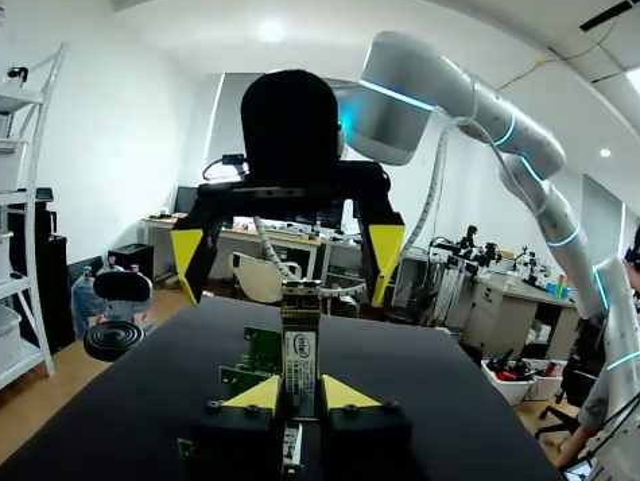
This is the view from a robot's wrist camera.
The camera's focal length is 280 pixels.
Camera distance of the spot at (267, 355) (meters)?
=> Around 0.251 meters.
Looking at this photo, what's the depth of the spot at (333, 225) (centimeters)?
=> Looks like 292.9 centimeters.
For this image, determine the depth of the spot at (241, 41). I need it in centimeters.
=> It's about 221.2 centimeters away.
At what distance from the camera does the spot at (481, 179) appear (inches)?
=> About 113.1 inches.
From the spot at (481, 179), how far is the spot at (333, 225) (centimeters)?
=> Close to 183.9 centimeters.
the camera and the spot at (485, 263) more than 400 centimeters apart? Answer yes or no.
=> no
